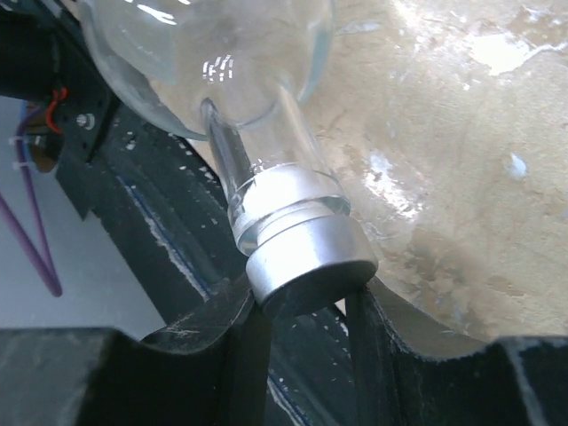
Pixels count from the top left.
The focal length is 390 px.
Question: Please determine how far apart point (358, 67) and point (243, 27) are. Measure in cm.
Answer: 9 cm

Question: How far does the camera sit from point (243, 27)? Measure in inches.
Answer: 5 in

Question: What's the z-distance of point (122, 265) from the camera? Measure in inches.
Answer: 12 in

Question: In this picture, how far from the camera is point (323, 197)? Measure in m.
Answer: 0.10 m

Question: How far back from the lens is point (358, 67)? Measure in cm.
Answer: 19 cm

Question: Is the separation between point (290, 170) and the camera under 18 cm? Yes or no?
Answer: yes

